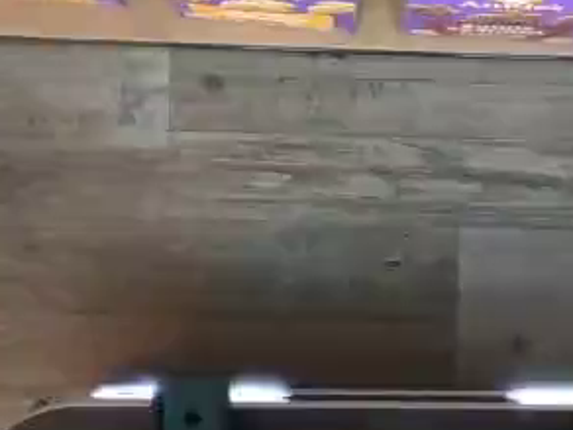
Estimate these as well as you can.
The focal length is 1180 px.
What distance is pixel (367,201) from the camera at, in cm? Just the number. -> 102.0
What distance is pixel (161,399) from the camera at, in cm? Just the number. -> 66.0
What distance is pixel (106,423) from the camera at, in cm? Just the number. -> 68.5
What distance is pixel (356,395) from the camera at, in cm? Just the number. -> 72.8
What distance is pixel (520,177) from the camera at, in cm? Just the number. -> 101.3
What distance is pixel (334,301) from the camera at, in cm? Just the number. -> 102.0
